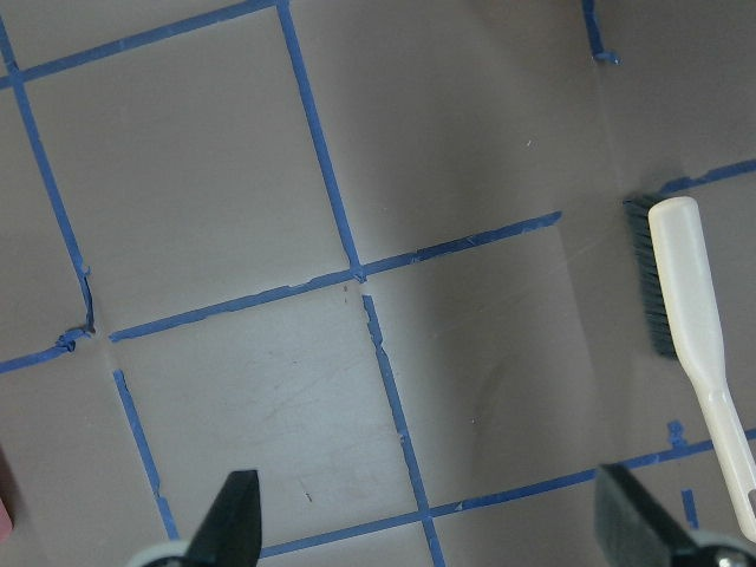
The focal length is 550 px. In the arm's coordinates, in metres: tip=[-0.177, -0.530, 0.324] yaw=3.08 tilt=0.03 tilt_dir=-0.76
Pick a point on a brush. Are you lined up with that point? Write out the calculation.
Brush: at (667, 233)
Going straight down, the gripper lands at: (405, 314)
Gap right in the image ≈ 0.201 m
Gap up in the image ≈ 0.069 m
Image right, in the arm's axes = (cos(yaw), sin(yaw)) = (cos(3.08), sin(3.08)) = (-0.998, 0.062)
Image up, in the arm's axes = (-sin(yaw), cos(yaw)) = (-0.062, -0.998)
Move = gap right · image right + gap up · image up = 0.201 · (-0.998, 0.062) + 0.069 · (-0.062, -0.998) = (-0.205, -0.056) m
Target = tip + move = (-0.177, -0.530) + (-0.205, -0.056) = (-0.382, -0.586) m
Length of the move = √((-0.205)² + (-0.056)²) = 0.213 m
Lined up (within 0.02 m)? 0.213 ≥ 0.02, so no
